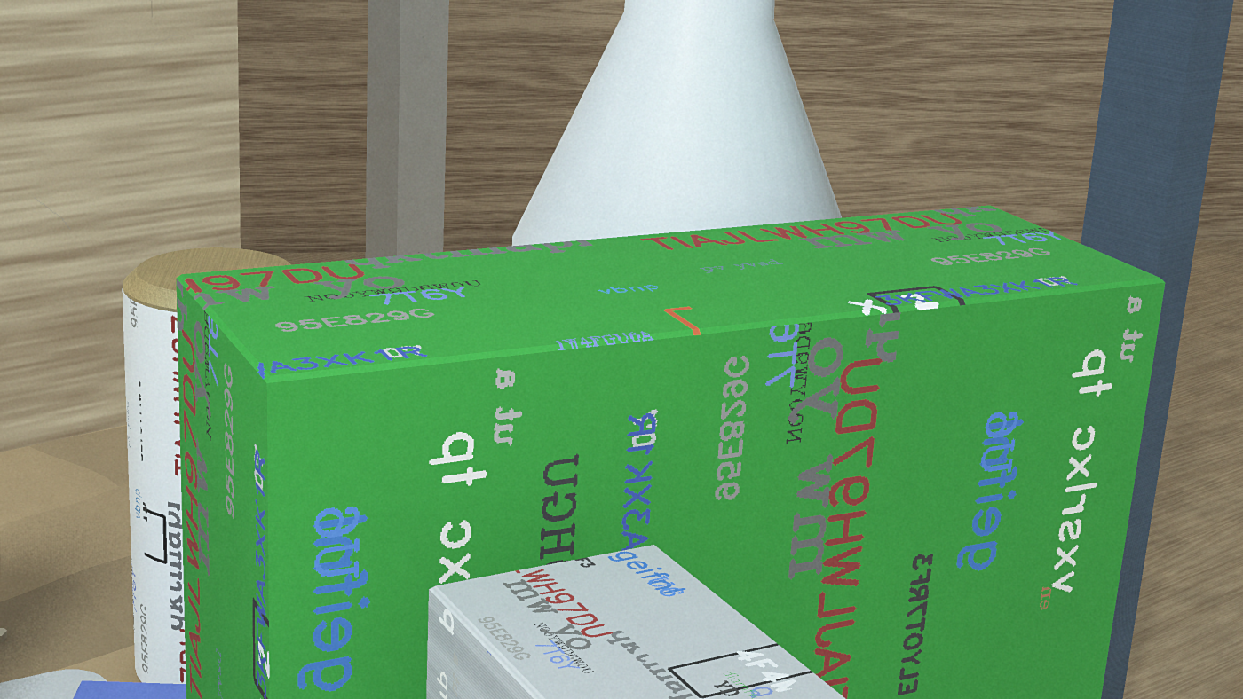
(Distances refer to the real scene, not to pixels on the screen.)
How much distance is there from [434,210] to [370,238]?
0.289ft

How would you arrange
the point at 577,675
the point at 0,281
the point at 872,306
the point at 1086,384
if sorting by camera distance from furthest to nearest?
the point at 0,281 → the point at 1086,384 → the point at 872,306 → the point at 577,675

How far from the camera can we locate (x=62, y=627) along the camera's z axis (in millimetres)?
631

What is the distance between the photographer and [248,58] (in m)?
3.100

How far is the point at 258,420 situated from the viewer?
0.287 m

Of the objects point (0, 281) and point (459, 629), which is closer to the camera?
point (459, 629)

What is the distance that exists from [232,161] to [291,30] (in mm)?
2213

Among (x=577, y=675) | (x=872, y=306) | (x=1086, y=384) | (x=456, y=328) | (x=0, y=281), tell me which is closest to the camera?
(x=577, y=675)

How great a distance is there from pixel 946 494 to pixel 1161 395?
1386mm

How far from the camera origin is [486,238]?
329.3 centimetres

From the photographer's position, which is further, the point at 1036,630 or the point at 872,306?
the point at 1036,630

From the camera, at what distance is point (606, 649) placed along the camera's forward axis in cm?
26.5

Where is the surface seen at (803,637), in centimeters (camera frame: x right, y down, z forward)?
(3.3, 5.1, 34.4)

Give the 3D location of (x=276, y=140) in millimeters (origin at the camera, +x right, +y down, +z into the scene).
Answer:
(-565, -343, 3155)

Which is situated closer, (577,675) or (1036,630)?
(577,675)

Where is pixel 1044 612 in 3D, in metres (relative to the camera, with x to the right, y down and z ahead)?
(0.081, 0.050, 0.369)

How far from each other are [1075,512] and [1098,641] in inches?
1.23

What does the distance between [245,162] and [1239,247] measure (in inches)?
71.62

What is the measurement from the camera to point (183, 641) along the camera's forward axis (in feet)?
1.885

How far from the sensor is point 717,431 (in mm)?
320

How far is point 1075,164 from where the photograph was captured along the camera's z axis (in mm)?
3499

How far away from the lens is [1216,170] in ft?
11.709

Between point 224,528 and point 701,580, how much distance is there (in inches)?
3.17
